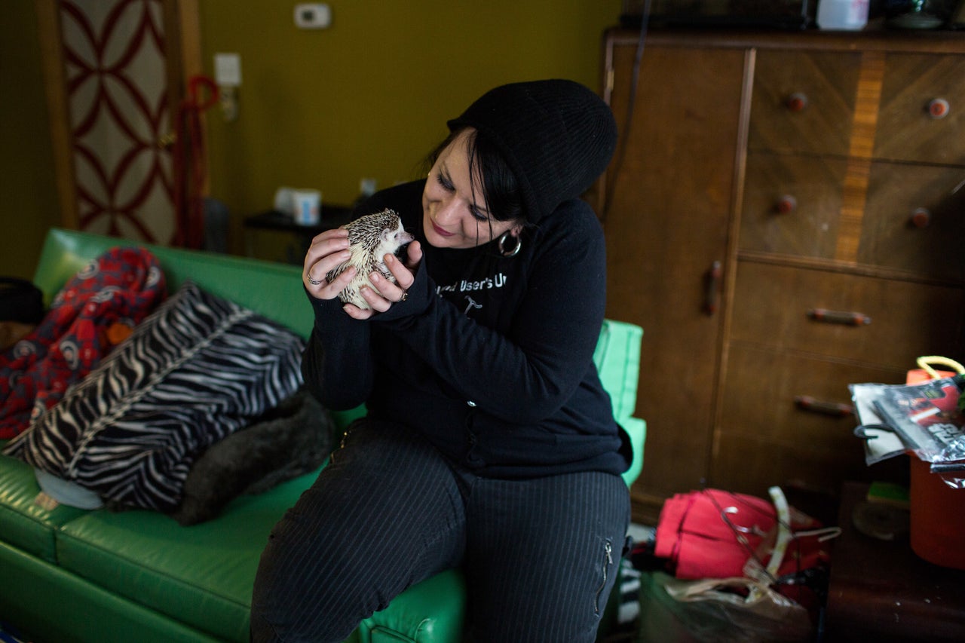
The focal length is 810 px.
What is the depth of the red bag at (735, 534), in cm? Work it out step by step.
Endpoints: (655, 538), (839, 528)
Actual size ≈ 38.7 cm
Size in the image = sqrt((839 - 655)^2 + (538 - 528)^2) = 184 px
Distance = focal length * actual size / size in the image = 810 * 38.7 / 184 = 170.4 cm
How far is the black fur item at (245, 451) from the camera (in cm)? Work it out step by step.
Endpoints: (172, 516), (332, 417)
Actual size ≈ 39.4 cm
Size in the image = sqrt((332 - 172)^2 + (516 - 417)^2) = 188 px
Distance = focal length * actual size / size in the image = 810 * 39.4 / 188 = 169.8 cm
